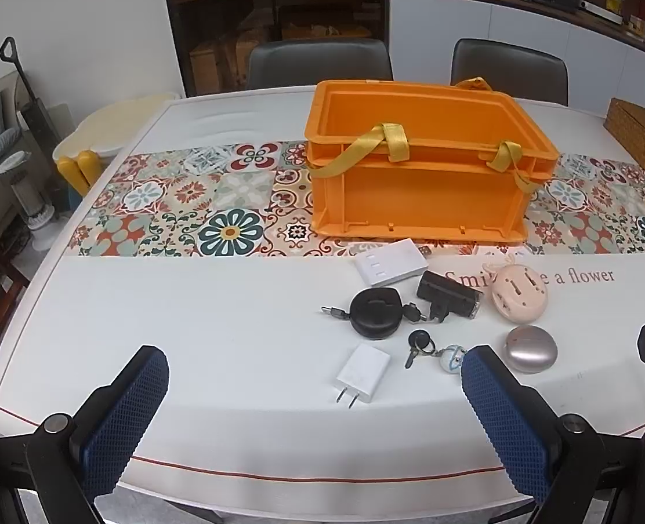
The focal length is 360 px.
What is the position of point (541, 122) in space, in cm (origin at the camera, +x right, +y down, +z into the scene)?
(54.6, -34.1, 71.5)

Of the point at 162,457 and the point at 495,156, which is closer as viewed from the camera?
the point at 162,457

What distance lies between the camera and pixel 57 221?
160.1 cm

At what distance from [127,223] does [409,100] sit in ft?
1.553

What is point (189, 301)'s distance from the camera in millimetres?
402

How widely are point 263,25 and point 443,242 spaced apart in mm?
1358

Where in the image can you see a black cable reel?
(375, 313)

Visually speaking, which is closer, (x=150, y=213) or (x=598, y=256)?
(x=598, y=256)

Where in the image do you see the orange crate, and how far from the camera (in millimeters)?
(420, 160), 365 millimeters

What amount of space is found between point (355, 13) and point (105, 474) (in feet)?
6.256

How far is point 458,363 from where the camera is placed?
31.2cm

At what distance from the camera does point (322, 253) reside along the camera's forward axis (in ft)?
1.461

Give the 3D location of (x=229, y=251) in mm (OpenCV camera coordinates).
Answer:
(-121, -14, 455)

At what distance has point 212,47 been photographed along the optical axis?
128.0 centimetres

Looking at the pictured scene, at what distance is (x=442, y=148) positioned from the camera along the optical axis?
0.341 m

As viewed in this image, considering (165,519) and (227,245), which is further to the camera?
(165,519)

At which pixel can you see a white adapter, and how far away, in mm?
(362, 371), 316 mm

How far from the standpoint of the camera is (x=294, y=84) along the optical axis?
2.790 ft

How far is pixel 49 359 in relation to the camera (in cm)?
34.1

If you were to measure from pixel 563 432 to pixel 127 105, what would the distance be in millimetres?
2032
